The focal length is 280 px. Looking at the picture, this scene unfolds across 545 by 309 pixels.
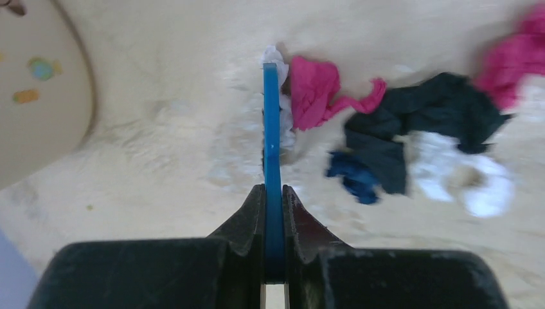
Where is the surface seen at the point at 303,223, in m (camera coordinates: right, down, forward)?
(0.009, 0.022, 0.096)

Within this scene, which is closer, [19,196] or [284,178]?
[284,178]

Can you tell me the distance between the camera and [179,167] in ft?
0.96

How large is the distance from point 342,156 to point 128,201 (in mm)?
274

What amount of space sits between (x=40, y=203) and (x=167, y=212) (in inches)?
9.33

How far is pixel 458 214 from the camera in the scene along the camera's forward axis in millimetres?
223

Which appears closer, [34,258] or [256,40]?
[256,40]

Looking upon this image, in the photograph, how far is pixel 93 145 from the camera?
1.048 feet

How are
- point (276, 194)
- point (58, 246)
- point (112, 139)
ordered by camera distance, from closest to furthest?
point (276, 194) < point (112, 139) < point (58, 246)

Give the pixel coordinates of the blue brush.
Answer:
(271, 129)

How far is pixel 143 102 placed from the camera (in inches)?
10.66

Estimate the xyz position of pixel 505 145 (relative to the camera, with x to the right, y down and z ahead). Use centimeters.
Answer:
(15.8, -0.9, 19.2)

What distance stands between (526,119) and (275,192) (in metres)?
0.18

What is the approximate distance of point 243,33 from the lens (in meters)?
0.21

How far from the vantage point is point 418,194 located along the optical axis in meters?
0.23

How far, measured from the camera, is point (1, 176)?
0.23 meters

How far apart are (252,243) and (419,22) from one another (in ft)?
0.58

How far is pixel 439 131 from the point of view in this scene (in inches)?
7.25
